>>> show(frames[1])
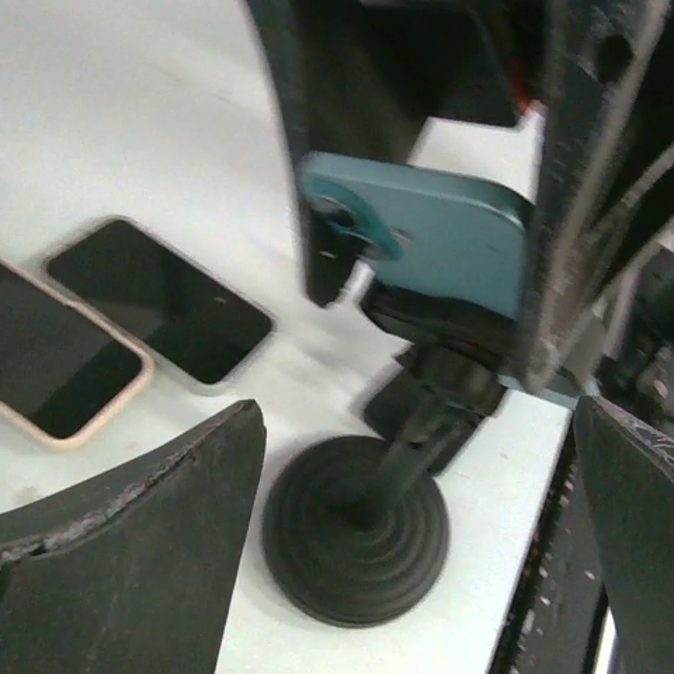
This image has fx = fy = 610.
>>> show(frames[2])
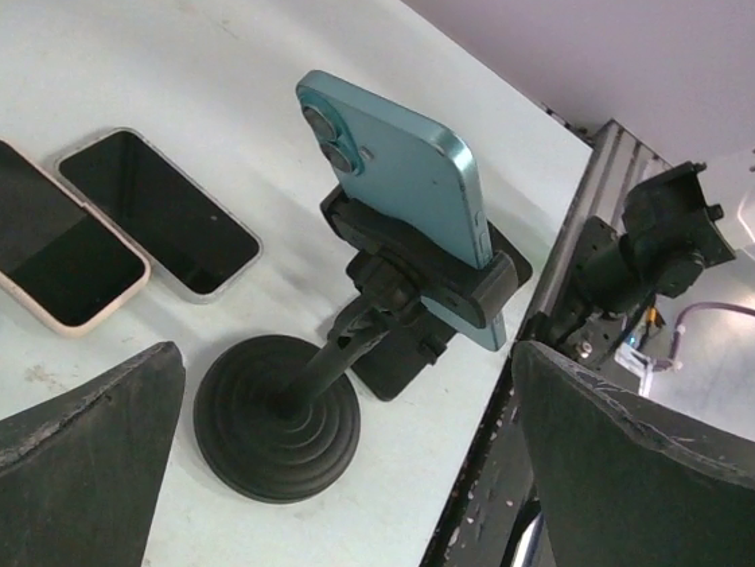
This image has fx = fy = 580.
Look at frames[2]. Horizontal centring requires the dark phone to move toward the right.
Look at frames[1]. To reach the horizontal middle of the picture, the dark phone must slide right.
